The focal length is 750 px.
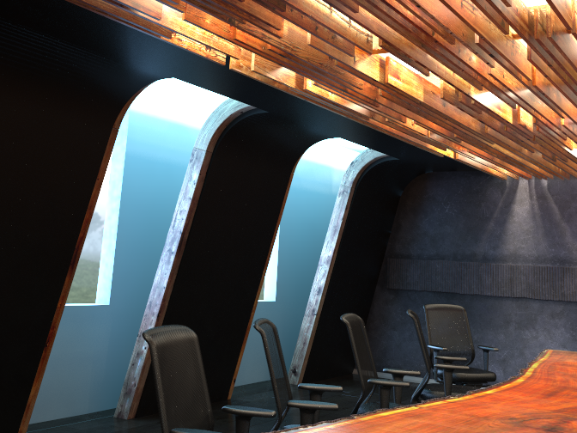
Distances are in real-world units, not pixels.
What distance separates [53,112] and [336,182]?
7.23 m

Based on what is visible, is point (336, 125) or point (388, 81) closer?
point (388, 81)

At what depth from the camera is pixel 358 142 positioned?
900 cm

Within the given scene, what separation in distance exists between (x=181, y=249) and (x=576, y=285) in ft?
18.5

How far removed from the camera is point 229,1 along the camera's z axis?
3.86 m

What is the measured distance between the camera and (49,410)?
25.1 feet

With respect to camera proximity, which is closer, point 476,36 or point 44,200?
point 476,36

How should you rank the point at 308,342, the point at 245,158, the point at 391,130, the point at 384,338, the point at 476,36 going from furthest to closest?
the point at 384,338, the point at 308,342, the point at 245,158, the point at 391,130, the point at 476,36

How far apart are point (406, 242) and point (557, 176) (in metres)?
2.57

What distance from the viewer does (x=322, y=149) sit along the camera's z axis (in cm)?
1224

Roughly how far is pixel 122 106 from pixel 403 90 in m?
2.44

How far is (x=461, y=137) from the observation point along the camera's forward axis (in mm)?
7699

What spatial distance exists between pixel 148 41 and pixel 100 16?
21.7 inches

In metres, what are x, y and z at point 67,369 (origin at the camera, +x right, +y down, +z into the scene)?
(-2.18, 1.48, 7.83)

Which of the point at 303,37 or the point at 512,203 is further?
the point at 512,203

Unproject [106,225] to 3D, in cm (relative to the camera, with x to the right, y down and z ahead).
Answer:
(-200, 9, 841)

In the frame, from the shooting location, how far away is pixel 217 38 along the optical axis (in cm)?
481

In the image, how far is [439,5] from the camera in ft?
13.1

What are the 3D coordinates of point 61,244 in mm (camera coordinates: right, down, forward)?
(-1900, 223, 6449)

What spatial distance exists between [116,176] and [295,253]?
12.7ft

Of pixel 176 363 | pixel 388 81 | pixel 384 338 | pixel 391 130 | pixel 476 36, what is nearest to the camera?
pixel 176 363

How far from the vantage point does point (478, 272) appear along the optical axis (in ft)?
36.7

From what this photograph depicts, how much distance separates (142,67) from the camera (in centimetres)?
590
